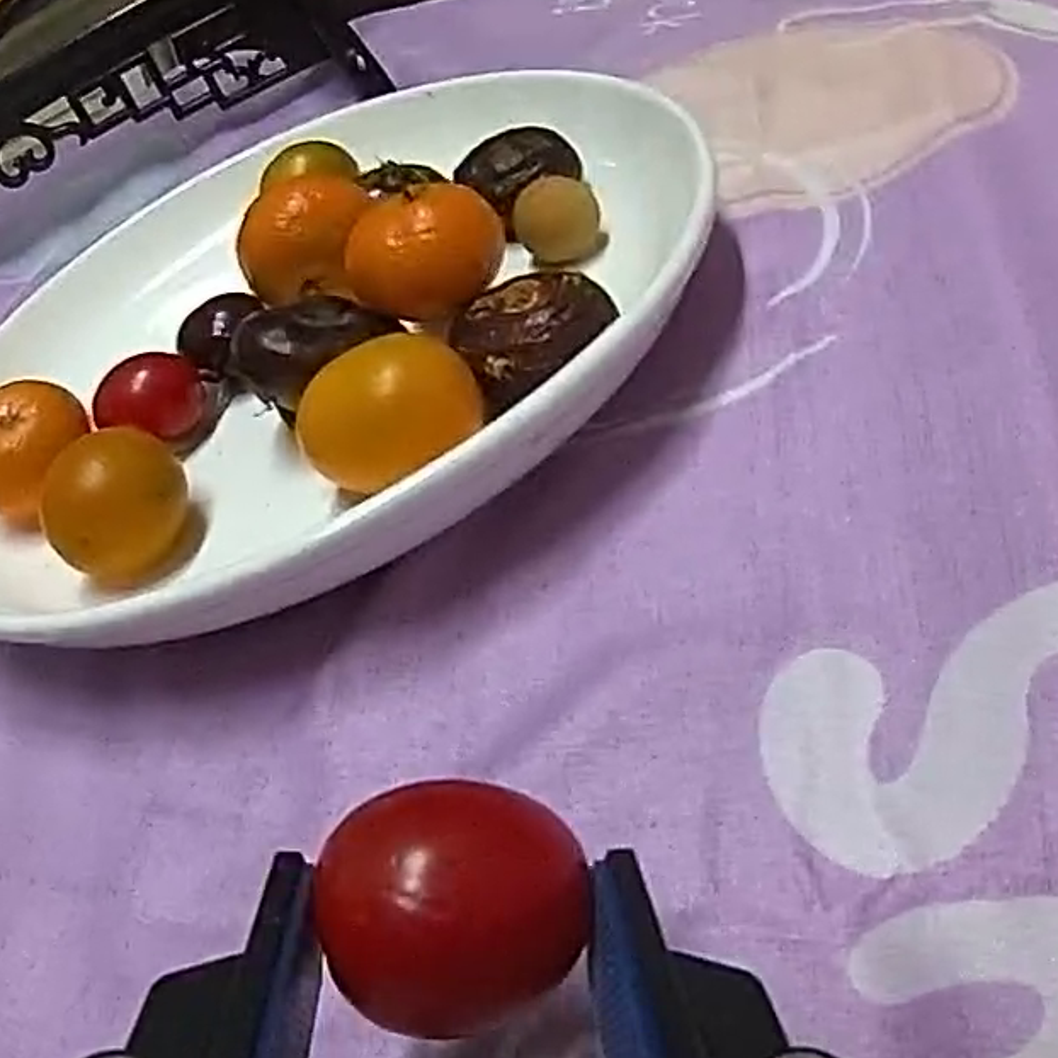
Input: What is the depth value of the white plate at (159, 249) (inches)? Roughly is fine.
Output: 14 in
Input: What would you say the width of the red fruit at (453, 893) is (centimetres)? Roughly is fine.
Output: 3 cm
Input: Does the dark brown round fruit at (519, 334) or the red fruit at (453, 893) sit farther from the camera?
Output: the dark brown round fruit
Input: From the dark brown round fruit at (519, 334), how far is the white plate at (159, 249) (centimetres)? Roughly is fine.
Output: 21 cm
